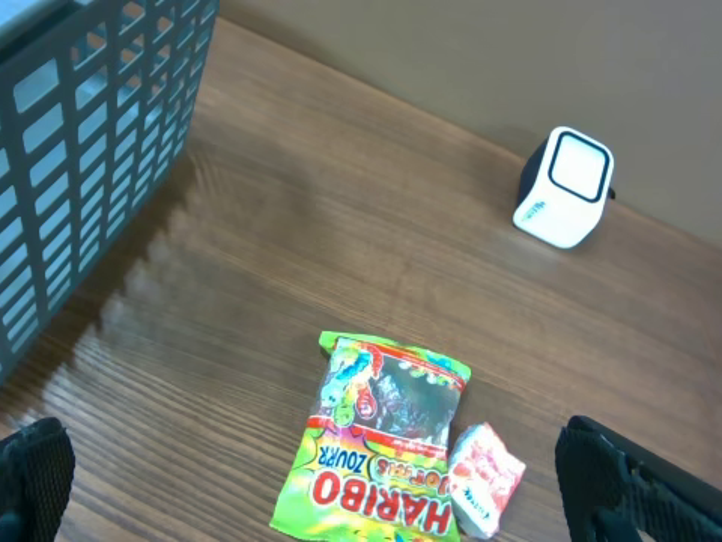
How far into the scene is the surface at <212, 253>, counting from the camera? Tell me briefly. Roughly 17.7 inches.
What is the depth value of the surface at <376, 51>? Tell me briefly. Estimated at 26.1 inches.
Camera distance of the surface at <6, 26>? Tell me briefly. It's about 5.9 inches away.
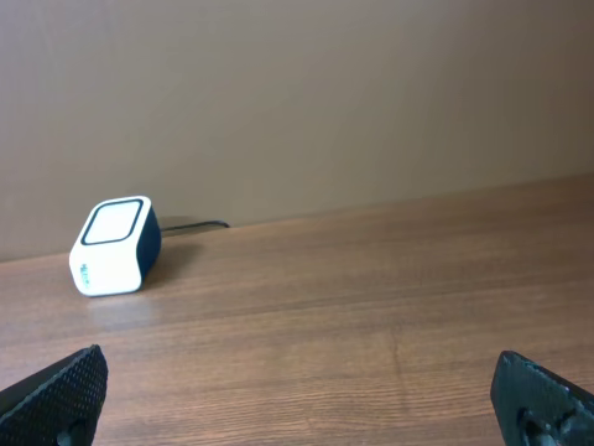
How far into the scene is the surface at <354, 347>, counting from the camera? Tell me briefly. Roughly 14.2 inches.
What is the depth value of the surface at <251, 190>? Tell me briefly. Estimated at 24.5 inches.
Camera distance of the surface at <233, 53>? Tell me briefly. It's about 21.2 inches away.
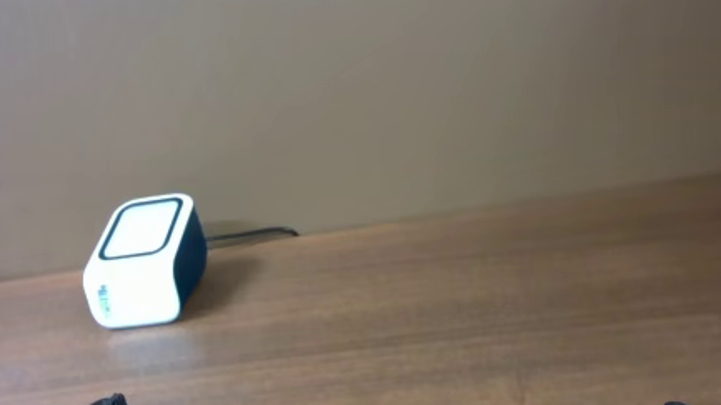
How far into the scene is the surface at <551, 127>, counting from the camera? Tell me briefly. Roughly 23.2 inches.
What is the depth value of the surface at <410, 92>? Tell me briefly. Estimated at 22.9 inches.
Camera distance of the surface at <403, 44>? Tell me briefly. It's about 22.1 inches away.
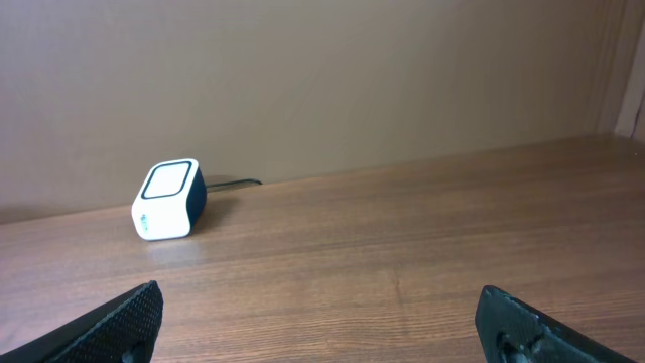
How far into the scene is the surface at <76, 132>, counting from the camera? Tell me briefly. Roughly 23.5 inches.
What is the depth value of the surface at <122, 61>? Tell me briefly. Estimated at 21.5 inches.
Camera distance of the surface at <375, 64>? Tell me briefly. It's about 21.8 inches away.
